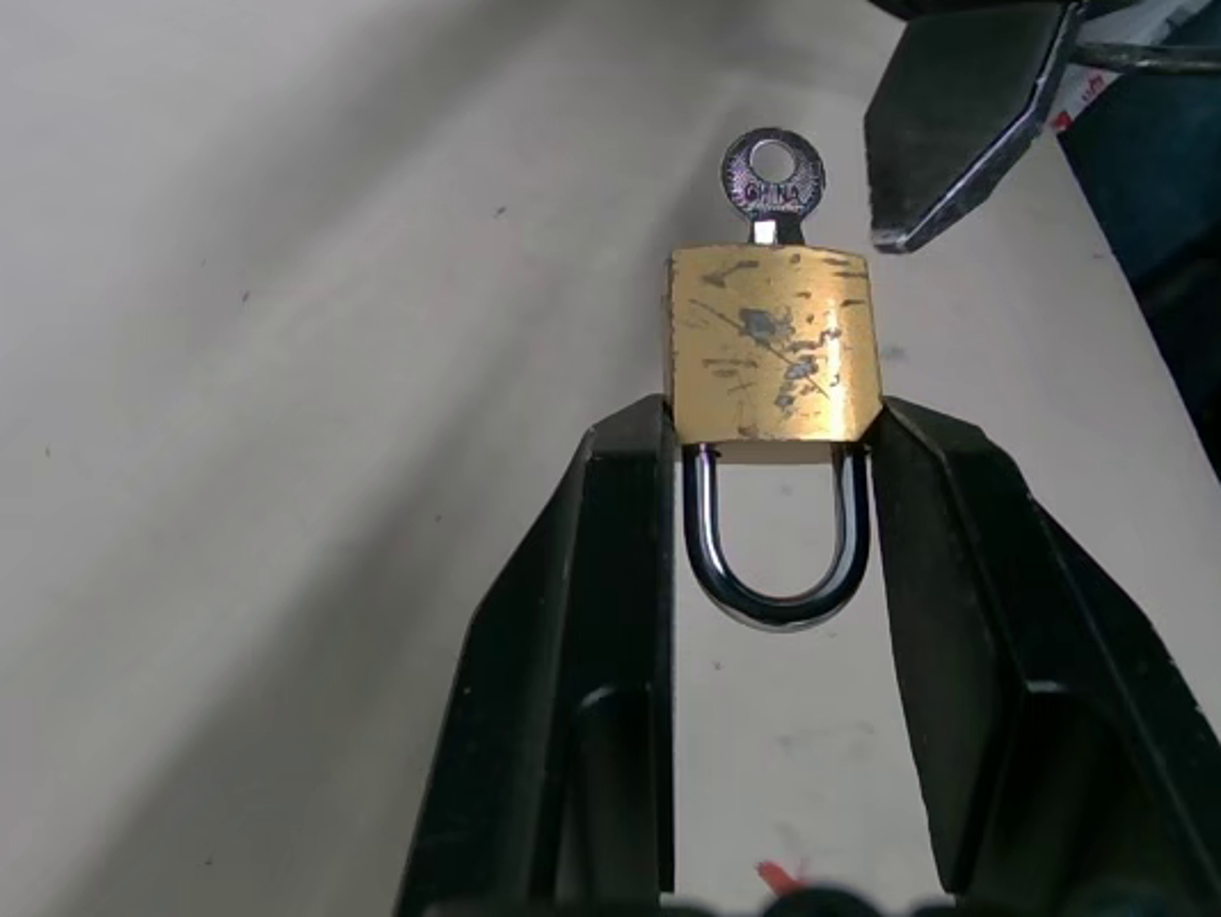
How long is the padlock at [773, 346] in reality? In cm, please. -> About 5.6 cm
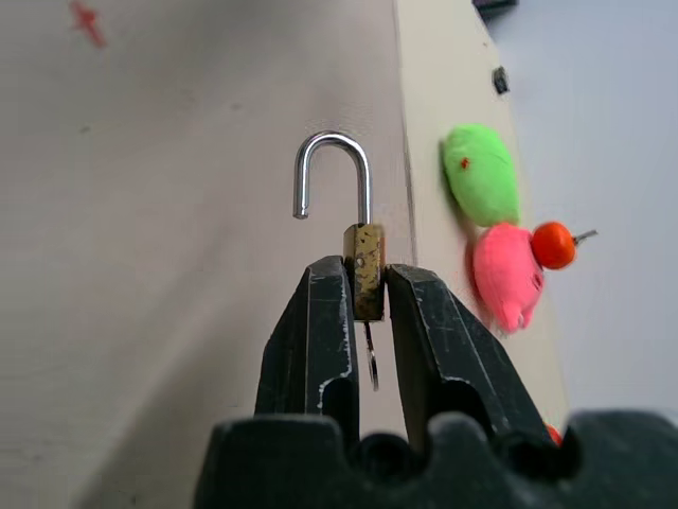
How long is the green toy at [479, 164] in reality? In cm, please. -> About 9.3 cm
